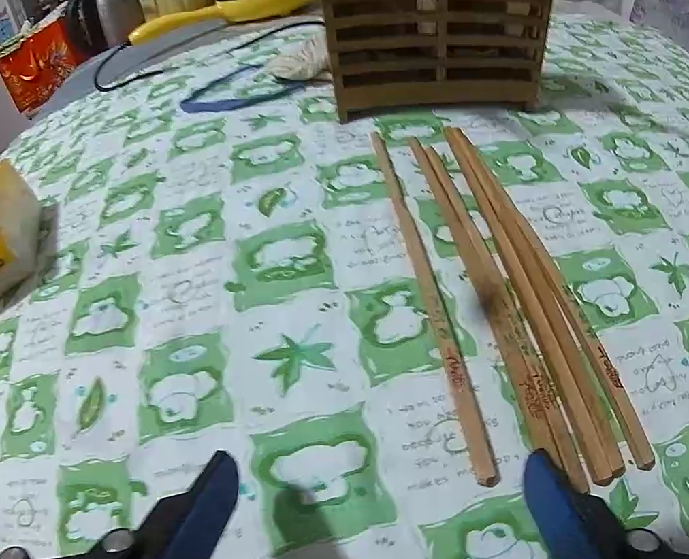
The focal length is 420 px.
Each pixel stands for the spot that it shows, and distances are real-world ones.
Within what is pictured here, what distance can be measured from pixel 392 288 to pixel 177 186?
15.5 centimetres

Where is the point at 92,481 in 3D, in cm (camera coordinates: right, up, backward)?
(-10.4, -7.5, -13.1)

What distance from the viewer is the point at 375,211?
20.2 cm

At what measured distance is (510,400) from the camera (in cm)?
13.5

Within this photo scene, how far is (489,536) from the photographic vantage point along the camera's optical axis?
106 millimetres

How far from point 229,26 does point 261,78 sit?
301 mm

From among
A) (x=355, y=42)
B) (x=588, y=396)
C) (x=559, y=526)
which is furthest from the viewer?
(x=355, y=42)

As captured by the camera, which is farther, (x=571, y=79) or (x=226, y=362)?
(x=571, y=79)

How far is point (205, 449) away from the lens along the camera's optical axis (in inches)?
5.37

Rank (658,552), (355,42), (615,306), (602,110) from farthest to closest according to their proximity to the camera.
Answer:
1. (602,110)
2. (355,42)
3. (615,306)
4. (658,552)

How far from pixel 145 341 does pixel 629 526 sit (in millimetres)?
206

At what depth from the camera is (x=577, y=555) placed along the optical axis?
6.3 cm

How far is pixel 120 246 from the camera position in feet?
0.703

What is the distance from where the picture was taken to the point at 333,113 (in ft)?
0.898

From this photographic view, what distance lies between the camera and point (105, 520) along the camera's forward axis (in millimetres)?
120

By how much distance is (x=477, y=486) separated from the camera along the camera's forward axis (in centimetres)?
11.7

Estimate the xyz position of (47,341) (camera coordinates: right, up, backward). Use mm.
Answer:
(-158, -25, -179)

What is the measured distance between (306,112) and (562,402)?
0.243 metres

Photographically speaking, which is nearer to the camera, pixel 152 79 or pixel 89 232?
pixel 89 232

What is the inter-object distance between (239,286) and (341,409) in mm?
75

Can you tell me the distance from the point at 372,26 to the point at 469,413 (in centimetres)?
21.9

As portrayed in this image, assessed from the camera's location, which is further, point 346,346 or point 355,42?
point 355,42

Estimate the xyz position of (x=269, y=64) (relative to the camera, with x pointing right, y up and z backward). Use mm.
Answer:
(-64, 181, -313)
